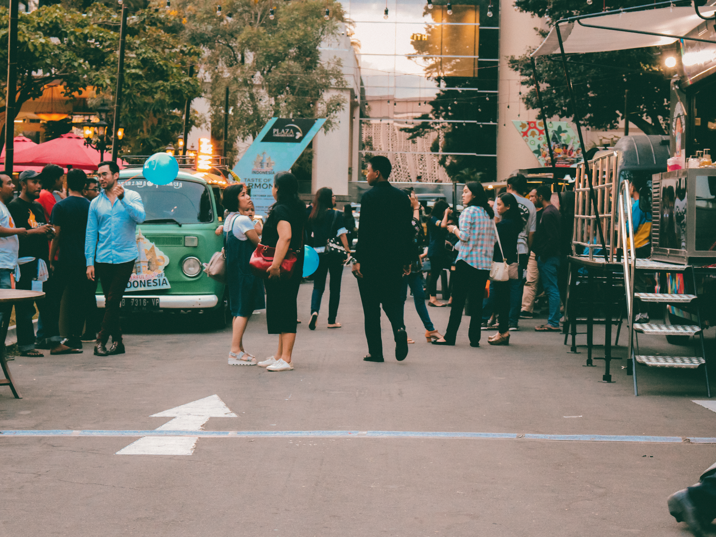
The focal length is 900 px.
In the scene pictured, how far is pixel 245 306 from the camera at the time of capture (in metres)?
8.84

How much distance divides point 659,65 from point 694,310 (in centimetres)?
1845

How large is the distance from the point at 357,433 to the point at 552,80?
24.0 m

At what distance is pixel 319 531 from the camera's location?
13.2 feet

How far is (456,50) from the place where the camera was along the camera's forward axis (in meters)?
52.4

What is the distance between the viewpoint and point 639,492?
15.4 ft

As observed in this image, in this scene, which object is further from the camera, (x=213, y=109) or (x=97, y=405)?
(x=213, y=109)

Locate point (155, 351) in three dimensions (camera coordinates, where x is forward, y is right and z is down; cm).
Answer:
(979, -222, 91)

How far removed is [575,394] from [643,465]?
92.4 inches

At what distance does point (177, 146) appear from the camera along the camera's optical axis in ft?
119

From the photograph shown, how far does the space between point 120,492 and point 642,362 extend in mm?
4674

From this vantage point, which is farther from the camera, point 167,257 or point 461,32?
point 461,32

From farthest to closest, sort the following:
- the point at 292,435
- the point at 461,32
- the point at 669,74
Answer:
the point at 461,32, the point at 669,74, the point at 292,435

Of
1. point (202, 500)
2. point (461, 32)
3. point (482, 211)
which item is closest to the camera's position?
point (202, 500)

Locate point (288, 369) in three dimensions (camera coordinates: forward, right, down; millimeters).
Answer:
(8499, -664, 957)

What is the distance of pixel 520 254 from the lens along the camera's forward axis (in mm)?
13327

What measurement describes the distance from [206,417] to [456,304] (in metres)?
4.57

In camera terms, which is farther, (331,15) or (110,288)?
(331,15)

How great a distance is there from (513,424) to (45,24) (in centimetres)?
2095

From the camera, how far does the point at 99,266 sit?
962cm

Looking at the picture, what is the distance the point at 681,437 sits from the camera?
5.99 meters

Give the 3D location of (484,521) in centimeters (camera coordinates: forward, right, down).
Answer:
(420, 59, 118)

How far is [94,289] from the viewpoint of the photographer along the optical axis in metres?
9.98
